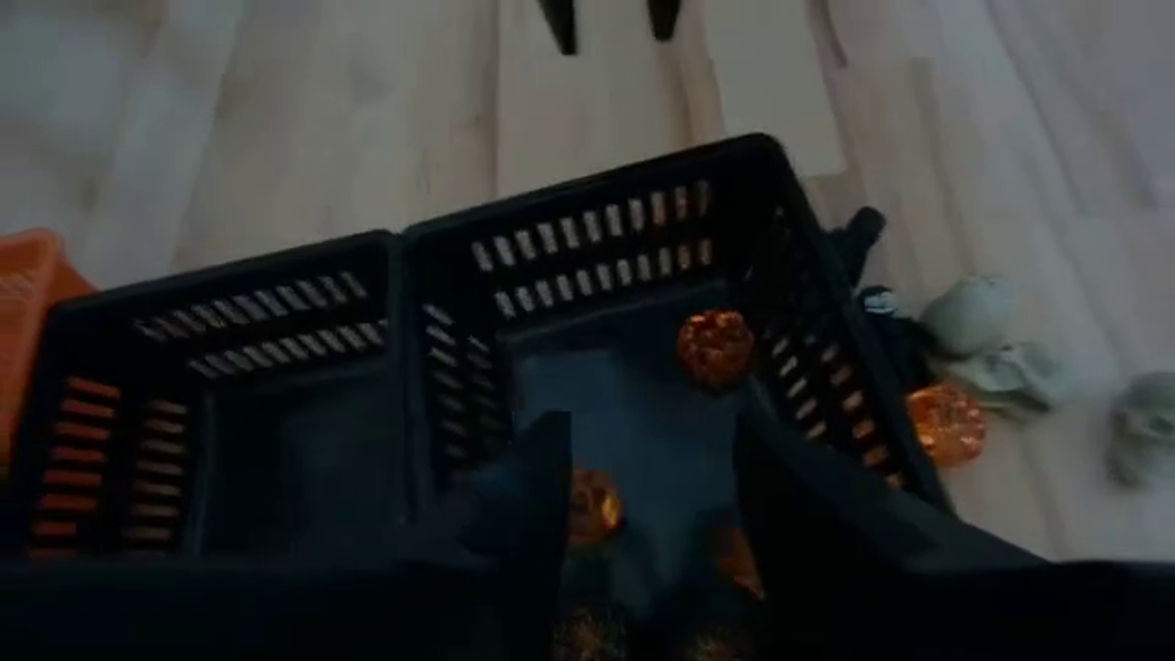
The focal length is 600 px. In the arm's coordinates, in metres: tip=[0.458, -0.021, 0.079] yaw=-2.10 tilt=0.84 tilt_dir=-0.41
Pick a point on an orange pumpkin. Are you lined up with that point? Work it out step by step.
Orange pumpkin: pixel (588, 505)
Spot straight below the gripper: (660, 516)
Offset right in the picture: about -0.021 m
Offset up in the picture: about 0.003 m
Picture right, in the arm's axes = (cos(yaw), sin(yaw)) = (cos(-2.10), sin(-2.10)) = (-0.505, -0.863)
Picture up, in the arm's axes = (-sin(yaw), cos(yaw)) = (0.863, -0.505)
Move = offset right * picture right + offset up * picture up = -0.021 * (-0.505, -0.863) + 0.003 * (0.863, -0.505) = (0.013, 0.017) m
Target = tip + move = (0.458, -0.021) + (0.013, 0.017) = (0.471, -0.004) m
Length of the move = sqrt(0.013^2 + 0.017^2) = 0.021 m
Lined up (within 0.02 m)? 0.021 >= 0.02, so no
